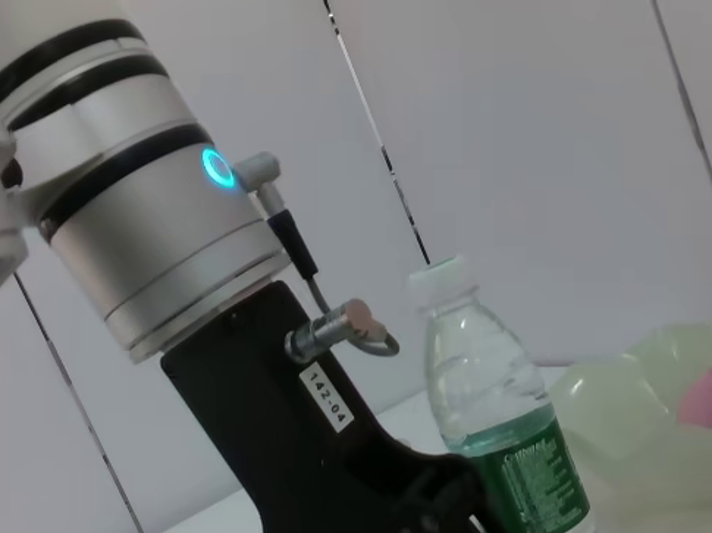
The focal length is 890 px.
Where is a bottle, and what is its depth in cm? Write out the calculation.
Location: (491, 404)
Edge pixels: (447, 446), (551, 405)
Size in the image = sqrt((551 - 447)**2 + (446 - 405)**2) = 112 px
Actual size ~ 5.7 cm
Depth = focal length * actual size / size in the image = 890 * 5.7 / 112 = 45.3 cm
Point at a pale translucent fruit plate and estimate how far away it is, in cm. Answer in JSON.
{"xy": [618, 404], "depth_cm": 61.0}
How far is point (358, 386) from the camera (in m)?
0.966
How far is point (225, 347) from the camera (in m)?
0.267
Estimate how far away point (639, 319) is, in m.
0.755
